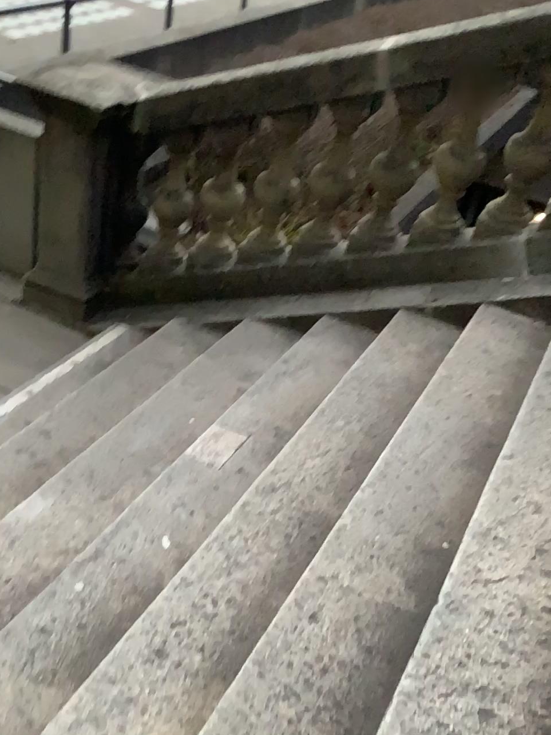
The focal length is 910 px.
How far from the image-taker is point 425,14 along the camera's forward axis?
11.8 ft

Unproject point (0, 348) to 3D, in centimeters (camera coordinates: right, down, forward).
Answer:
(-130, -9, 431)

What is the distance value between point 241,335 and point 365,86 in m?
1.17

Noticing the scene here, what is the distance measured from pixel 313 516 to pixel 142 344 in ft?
6.05

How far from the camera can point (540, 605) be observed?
200cm

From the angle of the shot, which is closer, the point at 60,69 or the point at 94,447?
the point at 94,447

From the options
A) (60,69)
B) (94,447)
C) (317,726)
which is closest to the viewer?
(317,726)

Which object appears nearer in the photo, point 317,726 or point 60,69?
point 317,726

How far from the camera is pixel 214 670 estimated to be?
81.0 inches

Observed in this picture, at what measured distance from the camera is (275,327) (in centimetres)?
412

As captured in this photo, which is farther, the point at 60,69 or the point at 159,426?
the point at 60,69

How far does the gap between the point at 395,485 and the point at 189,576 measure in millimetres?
643

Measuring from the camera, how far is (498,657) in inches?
72.7

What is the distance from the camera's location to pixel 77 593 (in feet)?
7.81

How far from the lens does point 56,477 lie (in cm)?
305

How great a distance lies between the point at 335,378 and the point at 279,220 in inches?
43.4

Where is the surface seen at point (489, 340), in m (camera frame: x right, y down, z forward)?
(0.80, -0.10, 3.41)

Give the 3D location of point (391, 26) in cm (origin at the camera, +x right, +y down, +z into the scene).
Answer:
(46, -134, 366)

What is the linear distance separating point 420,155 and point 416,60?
1.24ft

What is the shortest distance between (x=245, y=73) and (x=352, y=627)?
8.62ft

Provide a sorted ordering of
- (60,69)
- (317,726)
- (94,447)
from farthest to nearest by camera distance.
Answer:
(60,69), (94,447), (317,726)

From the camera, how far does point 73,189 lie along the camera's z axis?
4326 millimetres

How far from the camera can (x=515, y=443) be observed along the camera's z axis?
8.40 ft
